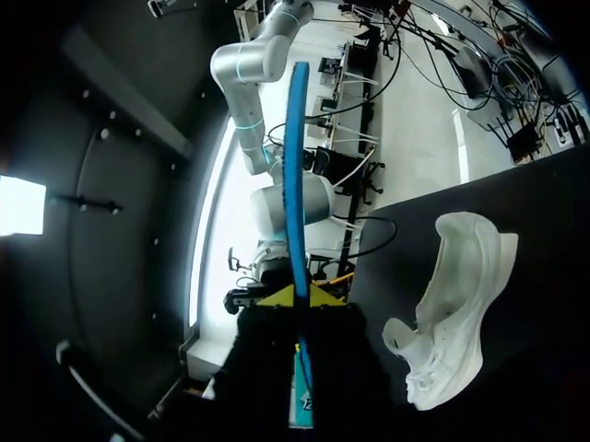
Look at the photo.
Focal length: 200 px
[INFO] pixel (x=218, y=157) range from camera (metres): 2.94
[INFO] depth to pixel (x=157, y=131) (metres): 1.93
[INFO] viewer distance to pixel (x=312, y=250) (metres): 3.33
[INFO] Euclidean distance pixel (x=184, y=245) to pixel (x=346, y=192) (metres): 2.94
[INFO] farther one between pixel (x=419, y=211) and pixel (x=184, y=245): pixel (x=184, y=245)
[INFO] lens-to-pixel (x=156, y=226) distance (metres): 2.76
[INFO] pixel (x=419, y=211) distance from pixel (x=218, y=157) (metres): 3.18
